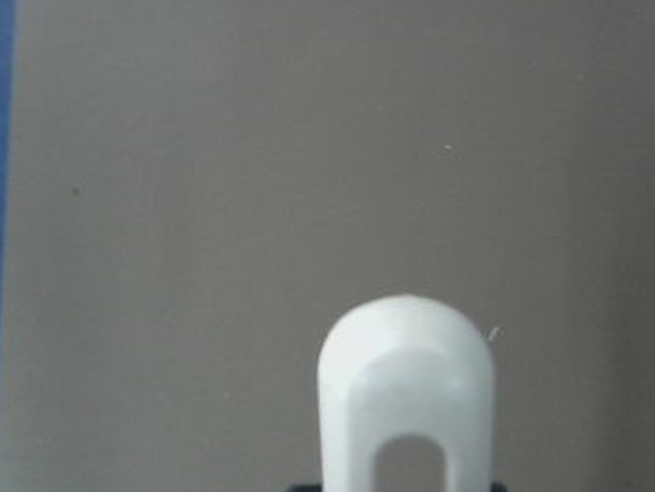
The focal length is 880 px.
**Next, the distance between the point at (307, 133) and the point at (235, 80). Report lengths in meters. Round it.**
It comes to 0.03 m.

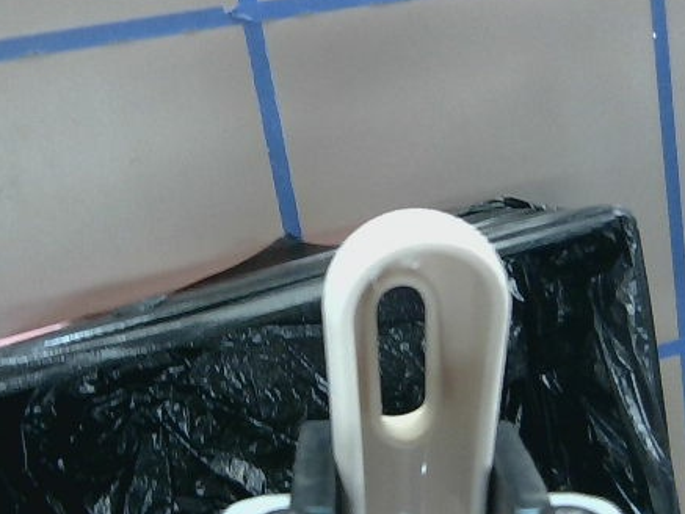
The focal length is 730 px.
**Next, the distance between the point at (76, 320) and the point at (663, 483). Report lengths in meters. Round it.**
It comes to 0.30 m.

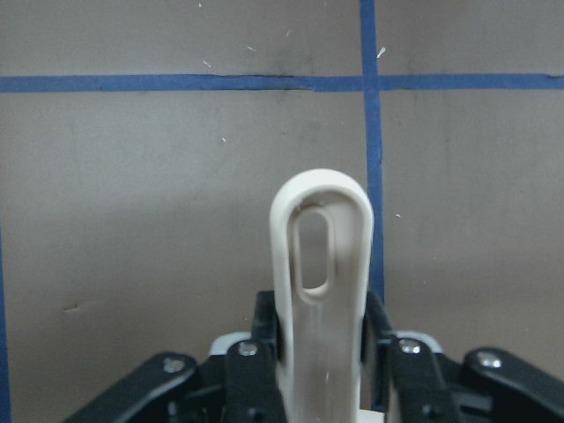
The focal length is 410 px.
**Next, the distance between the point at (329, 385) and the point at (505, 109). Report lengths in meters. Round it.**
It comes to 0.22 m.

